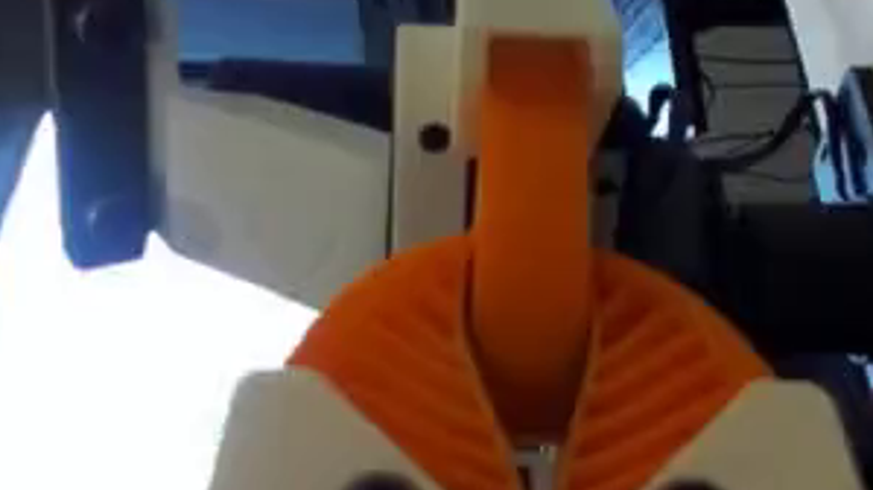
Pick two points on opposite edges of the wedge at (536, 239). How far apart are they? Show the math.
Physical size ≈ 1.7 cm
Edge pixels: (472, 238), (592, 240)
Size in the image = √((592 - 472)² + (240 - 238)²) = 120 px
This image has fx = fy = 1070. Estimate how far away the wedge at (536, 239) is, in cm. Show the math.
Distance = focal length · physical size / size in the image = 1070 · 1.7 / 120 = 15.2 cm
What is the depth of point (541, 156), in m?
0.160
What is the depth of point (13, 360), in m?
2.603
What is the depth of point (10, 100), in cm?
313.7
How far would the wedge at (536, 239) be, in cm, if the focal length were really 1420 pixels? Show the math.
Distance = focal length · physical size / size in the image = 1420 · 1.7 / 120 = 20.1 cm
